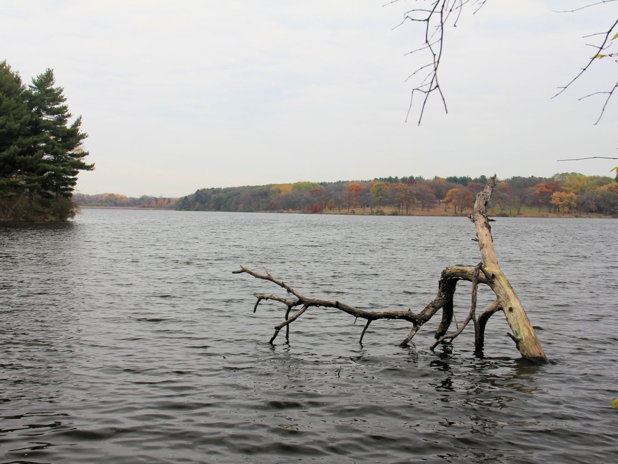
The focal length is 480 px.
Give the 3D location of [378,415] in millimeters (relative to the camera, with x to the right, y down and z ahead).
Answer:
(1157, 3067, 7976)

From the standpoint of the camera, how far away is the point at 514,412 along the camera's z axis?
8.13 m

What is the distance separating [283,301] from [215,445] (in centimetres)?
530

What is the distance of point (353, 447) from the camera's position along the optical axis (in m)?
6.82

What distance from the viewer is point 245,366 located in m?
10.3

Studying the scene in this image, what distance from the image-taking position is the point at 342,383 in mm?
9397

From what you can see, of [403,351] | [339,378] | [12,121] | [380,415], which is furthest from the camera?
[12,121]

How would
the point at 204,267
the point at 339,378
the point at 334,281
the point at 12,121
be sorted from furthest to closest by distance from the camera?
the point at 12,121 > the point at 204,267 > the point at 334,281 > the point at 339,378

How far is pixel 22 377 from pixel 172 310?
279 inches

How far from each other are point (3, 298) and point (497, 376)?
16.7m

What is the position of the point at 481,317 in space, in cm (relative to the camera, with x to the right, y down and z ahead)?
(420, 209, 1162)

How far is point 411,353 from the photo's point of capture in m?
11.7

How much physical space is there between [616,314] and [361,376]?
12.0m

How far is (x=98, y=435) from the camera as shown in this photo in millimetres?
6897

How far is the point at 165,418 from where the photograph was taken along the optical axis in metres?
7.54

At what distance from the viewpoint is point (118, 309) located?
52.7 feet

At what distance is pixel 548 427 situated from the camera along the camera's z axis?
7590 mm

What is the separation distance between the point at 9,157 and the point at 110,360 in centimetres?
6062

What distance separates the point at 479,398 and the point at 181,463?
543cm

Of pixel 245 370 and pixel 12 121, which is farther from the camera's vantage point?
pixel 12 121

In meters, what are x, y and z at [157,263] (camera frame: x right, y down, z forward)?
(-9.74, 2.02, 30.52)

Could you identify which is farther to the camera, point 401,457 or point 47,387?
point 47,387

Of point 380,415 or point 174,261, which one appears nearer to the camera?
point 380,415
